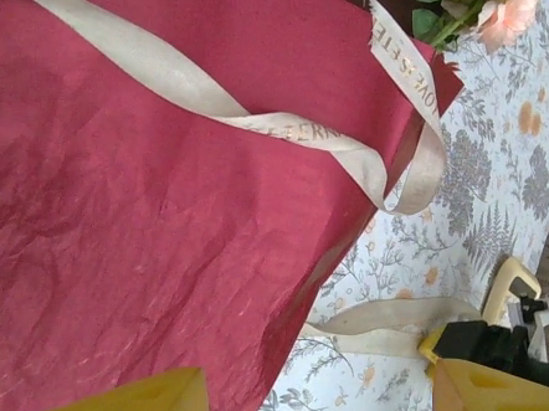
Are my finger tips less than 22 cm off from the red paper seen at (106, 236)?
Answer:
yes
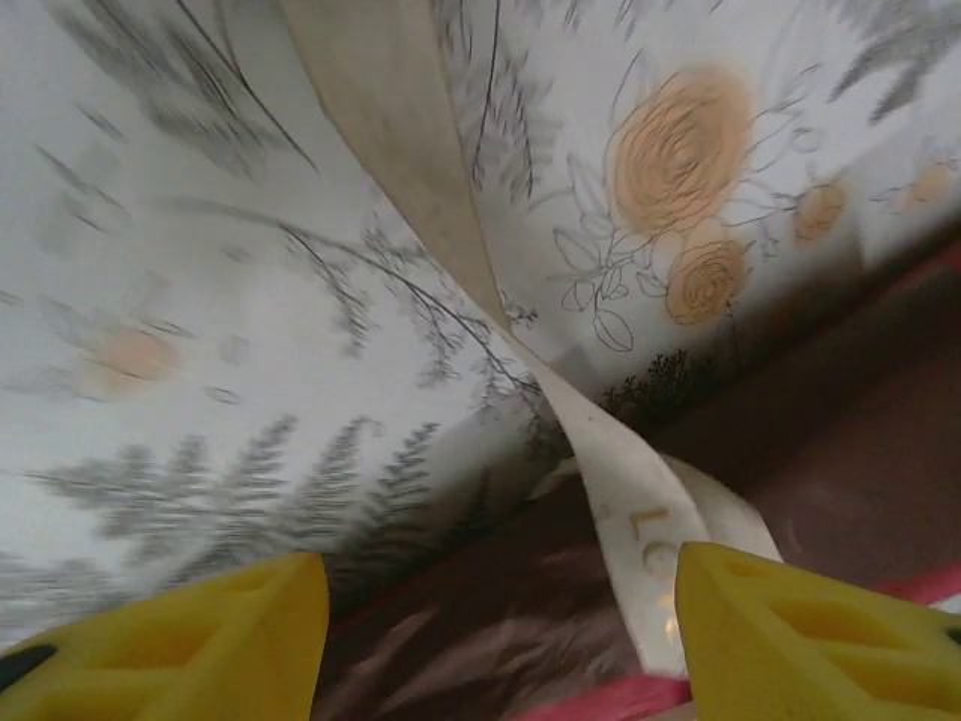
Are my finger tips less than 5.3 cm off from the narrow beige ribbon?
Answer:
no
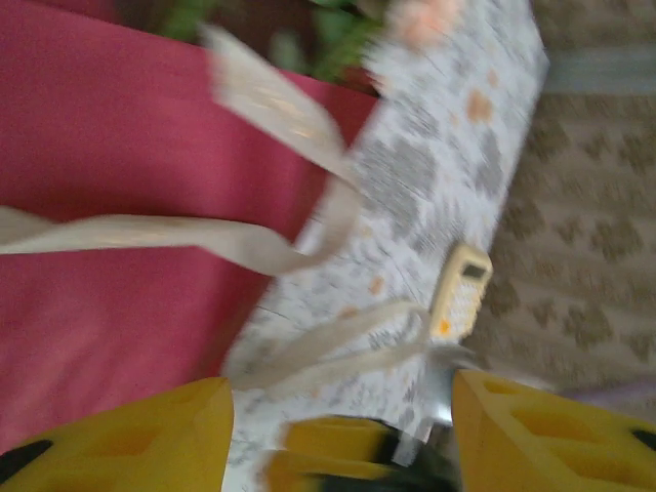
Are my finger tips less than 5.7 cm off from the beige woven ribbon seen at (249, 87)?
Answer:
no
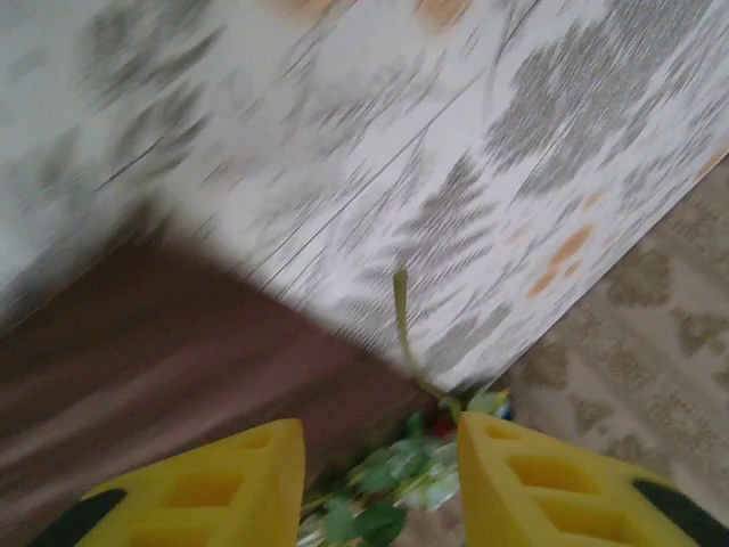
Are my finger tips less than 20 cm off from the fern-printed worktop cloth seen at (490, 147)?
Answer:
yes
